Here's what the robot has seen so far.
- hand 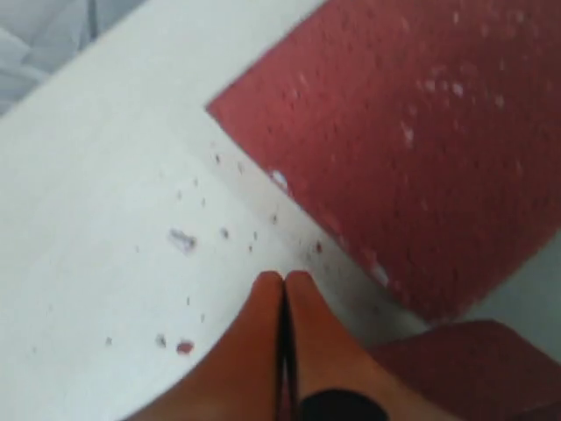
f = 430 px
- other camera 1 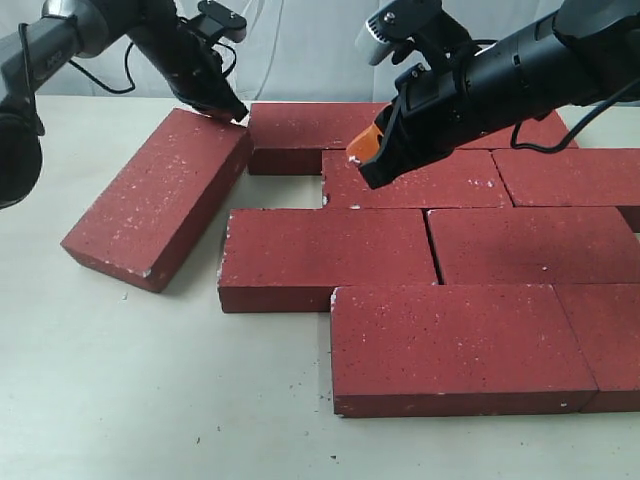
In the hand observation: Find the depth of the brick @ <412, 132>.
6.1 in.

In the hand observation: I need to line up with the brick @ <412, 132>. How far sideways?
Right by 1.8 in.

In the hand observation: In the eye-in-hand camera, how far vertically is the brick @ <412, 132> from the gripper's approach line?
Up by 1.5 in.

